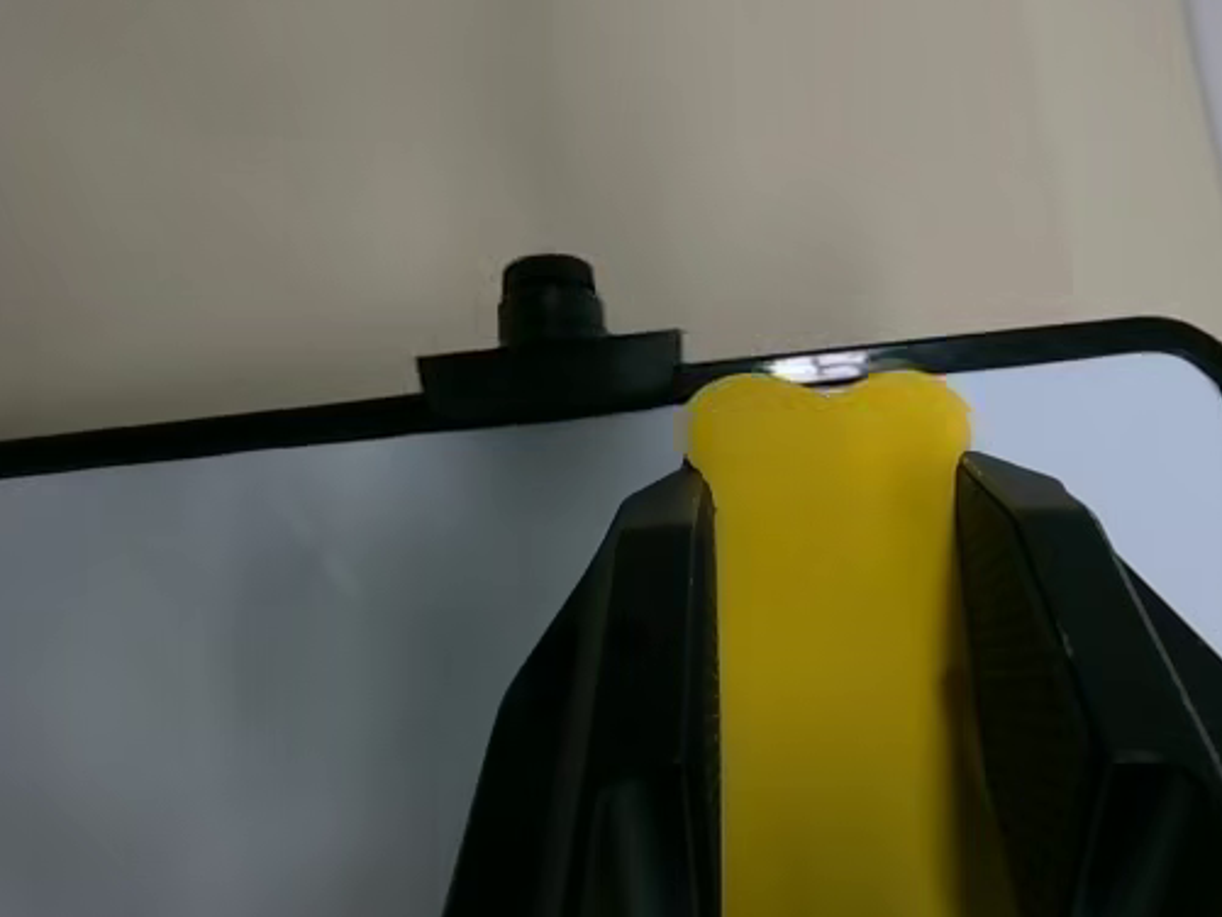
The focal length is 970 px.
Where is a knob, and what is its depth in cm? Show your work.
Location: (550, 291)
Edge pixels: (501, 303), (596, 292)
Span in the image = √((596 − 501)² + (303 − 292)²) = 96 px
Physical span ≈ 1.1 cm
Depth = focal length × physical span / span in the image = 970 × 1.1 / 96 = 11.1 cm
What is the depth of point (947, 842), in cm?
8.0
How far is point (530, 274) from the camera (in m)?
0.115
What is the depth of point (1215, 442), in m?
0.119
